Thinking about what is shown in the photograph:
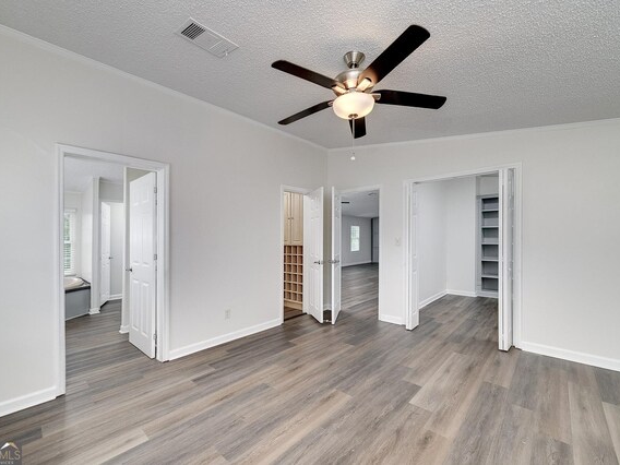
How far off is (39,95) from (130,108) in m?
0.67

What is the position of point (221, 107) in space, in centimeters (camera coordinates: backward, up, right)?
(-342, 152, -108)

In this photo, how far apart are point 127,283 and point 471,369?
450cm

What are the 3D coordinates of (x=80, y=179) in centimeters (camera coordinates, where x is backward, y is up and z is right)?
(-543, 103, -448)

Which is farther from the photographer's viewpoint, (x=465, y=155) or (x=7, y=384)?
(x=465, y=155)

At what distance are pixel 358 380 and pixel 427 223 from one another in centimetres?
399

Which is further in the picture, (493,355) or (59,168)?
(493,355)

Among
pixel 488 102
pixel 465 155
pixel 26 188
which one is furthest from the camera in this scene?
pixel 465 155

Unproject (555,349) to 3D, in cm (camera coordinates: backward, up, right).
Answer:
(-350, -141, 293)

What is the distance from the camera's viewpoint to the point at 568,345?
136 inches

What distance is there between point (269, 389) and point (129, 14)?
312cm

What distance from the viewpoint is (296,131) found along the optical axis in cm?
417

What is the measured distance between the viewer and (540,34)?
2009mm

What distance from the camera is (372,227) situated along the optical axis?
14.6 metres

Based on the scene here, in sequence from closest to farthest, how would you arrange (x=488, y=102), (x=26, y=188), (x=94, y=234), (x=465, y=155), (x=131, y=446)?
(x=131, y=446), (x=26, y=188), (x=488, y=102), (x=465, y=155), (x=94, y=234)

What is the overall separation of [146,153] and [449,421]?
3.63 meters

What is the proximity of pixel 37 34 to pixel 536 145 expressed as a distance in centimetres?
516

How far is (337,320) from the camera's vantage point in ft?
15.4

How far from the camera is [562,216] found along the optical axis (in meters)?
3.49

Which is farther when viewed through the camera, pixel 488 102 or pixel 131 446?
pixel 488 102

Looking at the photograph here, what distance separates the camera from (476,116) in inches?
133

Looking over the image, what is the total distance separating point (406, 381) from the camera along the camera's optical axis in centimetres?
281

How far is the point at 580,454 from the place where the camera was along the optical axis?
1929 millimetres
